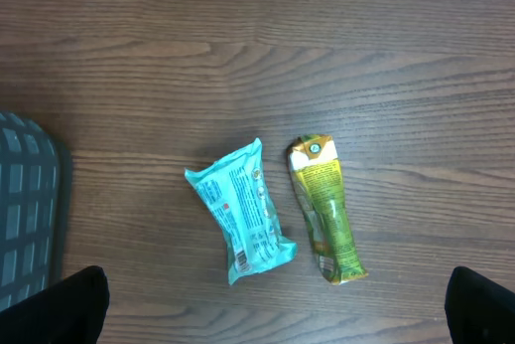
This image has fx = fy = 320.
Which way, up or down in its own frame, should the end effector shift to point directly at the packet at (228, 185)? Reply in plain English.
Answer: You'd move down.
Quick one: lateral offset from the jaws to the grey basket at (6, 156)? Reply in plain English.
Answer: I'd say 19.6cm left.
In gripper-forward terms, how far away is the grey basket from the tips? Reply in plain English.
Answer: About 14.6cm.
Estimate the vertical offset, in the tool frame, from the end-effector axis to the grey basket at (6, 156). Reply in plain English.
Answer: Move 2.2cm down.
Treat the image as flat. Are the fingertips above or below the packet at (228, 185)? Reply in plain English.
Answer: In the image, the fingertips are below the packet at (228, 185).
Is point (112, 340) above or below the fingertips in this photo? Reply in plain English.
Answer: In the photo, point (112, 340) is below the fingertips.
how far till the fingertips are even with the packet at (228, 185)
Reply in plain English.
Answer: Roughly 20.7cm.
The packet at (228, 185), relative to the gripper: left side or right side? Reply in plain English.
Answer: It's left for the packet at (228, 185).
